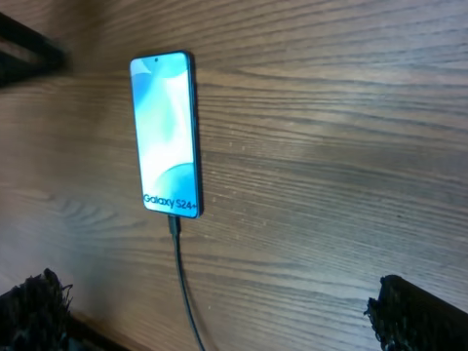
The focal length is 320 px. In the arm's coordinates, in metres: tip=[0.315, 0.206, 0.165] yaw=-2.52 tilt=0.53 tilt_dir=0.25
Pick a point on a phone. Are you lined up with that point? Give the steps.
Phone: at (163, 74)
Spot straight below the gripper: (337, 171)
Error right in the picture ~ -0.161 m
Error up in the picture ~ 0.076 m
Picture right, in the arm's axes = (cos(yaw), sin(yaw)) = (cos(-2.52), sin(-2.52)) = (-0.813, -0.582)
Picture up, in the arm's axes = (-sin(yaw), cos(yaw)) = (0.582, -0.813)
Move = error right * picture right + error up * picture up = -0.161 * (-0.813, -0.582) + 0.076 * (0.582, -0.813) = (0.175, 0.032) m
New position = tip + move = (0.315, 0.206) + (0.175, 0.032) = (0.490, 0.238) m
Distance to move = sqrt(0.175**2 + 0.032**2) = 0.178 m
Lined up (within 0.02 m)? 0.178 >= 0.02, so no
